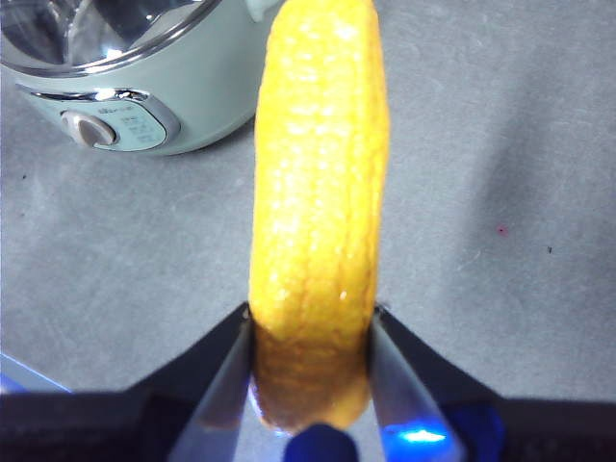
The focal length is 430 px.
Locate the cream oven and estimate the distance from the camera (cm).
Not in the image.

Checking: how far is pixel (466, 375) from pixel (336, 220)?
Around 4.5cm.

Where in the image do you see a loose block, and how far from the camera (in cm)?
Not found.

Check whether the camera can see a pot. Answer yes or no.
Yes.

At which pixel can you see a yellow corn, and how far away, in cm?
(318, 192), 10.7cm

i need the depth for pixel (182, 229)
Around 39.1cm.

